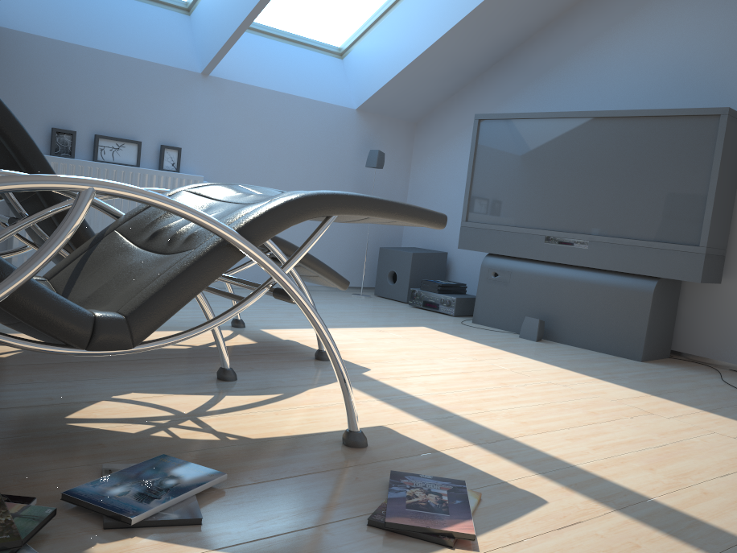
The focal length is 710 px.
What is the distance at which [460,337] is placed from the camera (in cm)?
425

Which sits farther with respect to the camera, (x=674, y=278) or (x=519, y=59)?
(x=519, y=59)

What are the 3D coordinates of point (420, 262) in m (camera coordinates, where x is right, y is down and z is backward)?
(0.41, -0.11, -5.67)

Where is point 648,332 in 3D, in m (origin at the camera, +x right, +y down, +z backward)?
(1.61, 0.32, -4.12)

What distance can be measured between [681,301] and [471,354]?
5.19 ft

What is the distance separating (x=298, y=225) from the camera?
18.5 ft

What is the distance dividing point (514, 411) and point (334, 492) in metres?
1.14

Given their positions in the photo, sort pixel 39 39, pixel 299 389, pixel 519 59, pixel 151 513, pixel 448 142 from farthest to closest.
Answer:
pixel 448 142
pixel 519 59
pixel 39 39
pixel 299 389
pixel 151 513

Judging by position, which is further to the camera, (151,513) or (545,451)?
(545,451)

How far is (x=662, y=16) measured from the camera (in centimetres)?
460

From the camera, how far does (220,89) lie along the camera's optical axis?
507 cm

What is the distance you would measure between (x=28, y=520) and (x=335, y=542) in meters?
0.58

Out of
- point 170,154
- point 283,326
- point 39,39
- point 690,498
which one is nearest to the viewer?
point 690,498

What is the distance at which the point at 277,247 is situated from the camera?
2.93 metres

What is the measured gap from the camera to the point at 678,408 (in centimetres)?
302

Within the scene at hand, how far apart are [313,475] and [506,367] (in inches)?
74.6

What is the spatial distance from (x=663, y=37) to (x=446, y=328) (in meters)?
2.30

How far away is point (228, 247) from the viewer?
174 cm

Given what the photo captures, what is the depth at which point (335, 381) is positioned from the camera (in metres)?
2.80

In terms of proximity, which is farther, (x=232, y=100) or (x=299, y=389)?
(x=232, y=100)

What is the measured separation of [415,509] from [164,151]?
3.82m

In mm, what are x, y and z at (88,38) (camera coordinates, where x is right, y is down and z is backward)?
(-1761, -1499, -4490)

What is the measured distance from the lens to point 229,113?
5141 millimetres
